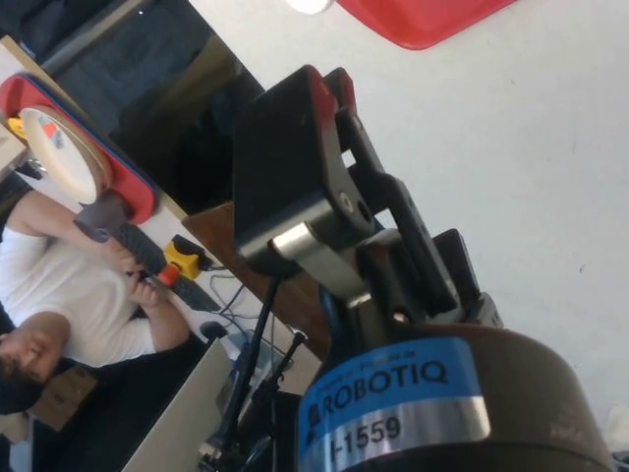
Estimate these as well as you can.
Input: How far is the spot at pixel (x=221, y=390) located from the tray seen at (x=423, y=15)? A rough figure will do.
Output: Roughly 1.22 metres.
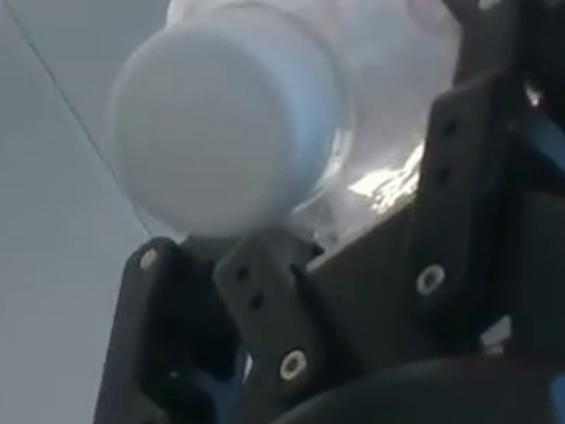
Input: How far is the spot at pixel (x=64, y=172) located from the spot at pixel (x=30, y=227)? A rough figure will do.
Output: Roughly 0.07 metres.
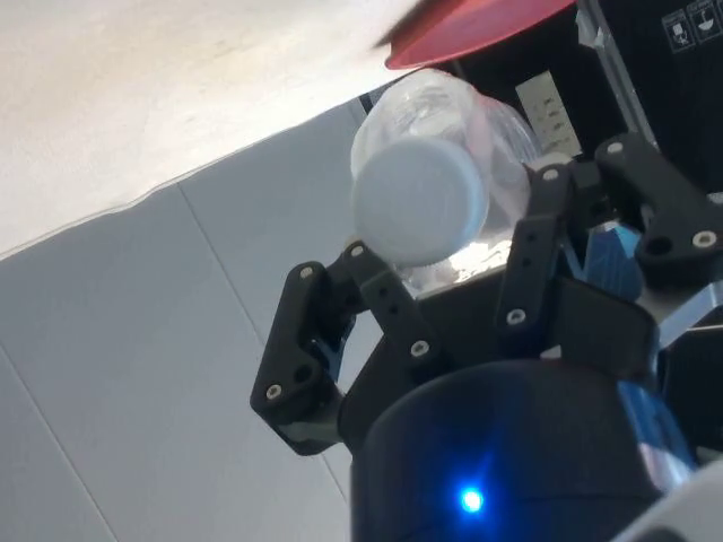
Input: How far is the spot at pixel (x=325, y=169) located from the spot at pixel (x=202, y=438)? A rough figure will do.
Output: Roughly 0.53 metres.
